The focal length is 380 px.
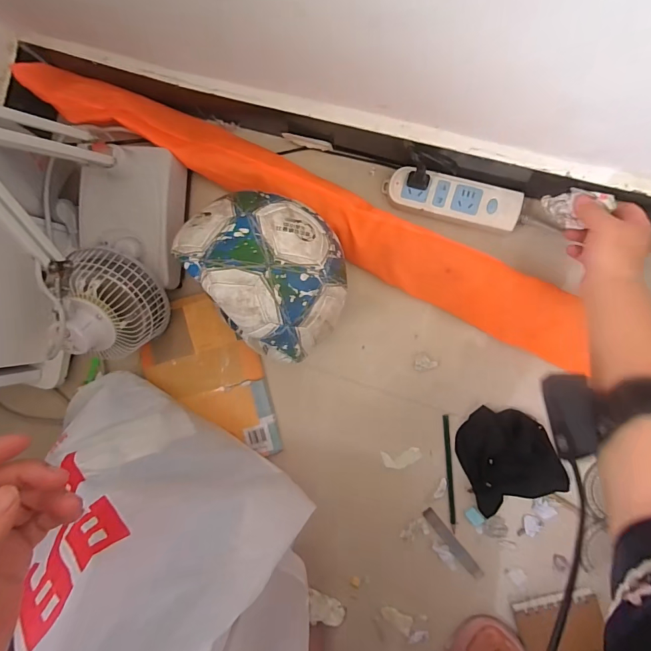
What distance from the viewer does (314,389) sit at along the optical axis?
56.9cm

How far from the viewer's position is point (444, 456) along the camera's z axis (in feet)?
1.774

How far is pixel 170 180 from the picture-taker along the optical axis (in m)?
0.529

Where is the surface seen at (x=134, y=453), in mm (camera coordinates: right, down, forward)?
(-226, 151, 454)

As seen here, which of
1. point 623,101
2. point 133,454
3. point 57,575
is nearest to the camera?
point 57,575

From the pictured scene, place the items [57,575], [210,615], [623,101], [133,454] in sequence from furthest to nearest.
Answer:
[623,101]
[133,454]
[57,575]
[210,615]

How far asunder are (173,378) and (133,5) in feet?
1.979

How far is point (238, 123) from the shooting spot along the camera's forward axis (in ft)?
1.856

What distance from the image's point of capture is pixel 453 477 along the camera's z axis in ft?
1.773

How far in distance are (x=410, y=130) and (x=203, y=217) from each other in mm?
258

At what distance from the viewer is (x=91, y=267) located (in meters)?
0.490

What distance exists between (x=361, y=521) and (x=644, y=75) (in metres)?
0.705

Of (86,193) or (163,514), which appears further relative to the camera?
(86,193)

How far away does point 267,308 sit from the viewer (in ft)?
1.276

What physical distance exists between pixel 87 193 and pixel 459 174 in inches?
20.49

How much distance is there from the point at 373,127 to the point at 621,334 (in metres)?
0.338

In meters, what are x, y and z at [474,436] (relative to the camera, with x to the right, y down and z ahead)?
(0.202, 0.151, 0.522)

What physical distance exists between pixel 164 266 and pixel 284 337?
24.4 cm

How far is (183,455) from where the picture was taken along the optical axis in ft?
1.539

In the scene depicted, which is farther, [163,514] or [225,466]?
[225,466]

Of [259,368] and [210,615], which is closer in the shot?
[210,615]

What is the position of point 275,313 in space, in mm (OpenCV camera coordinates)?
(-51, -13, 392)

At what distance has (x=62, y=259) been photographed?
449mm
